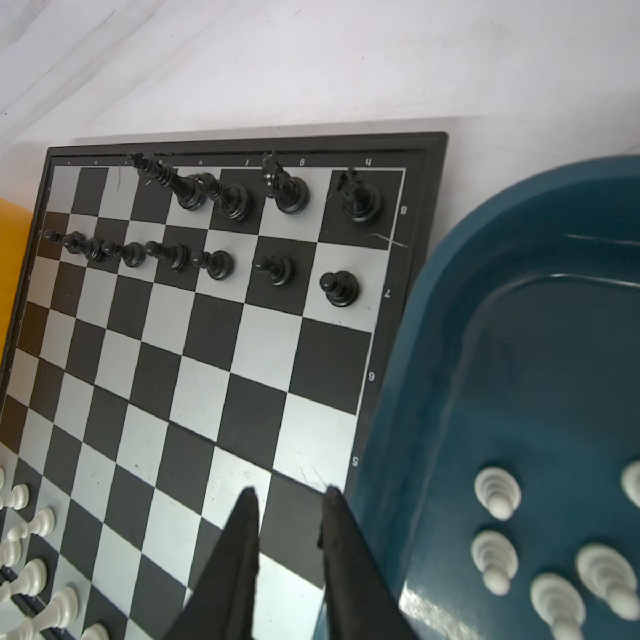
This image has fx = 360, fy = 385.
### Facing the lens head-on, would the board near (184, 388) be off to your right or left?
right

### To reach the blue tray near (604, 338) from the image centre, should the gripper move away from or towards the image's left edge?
away from

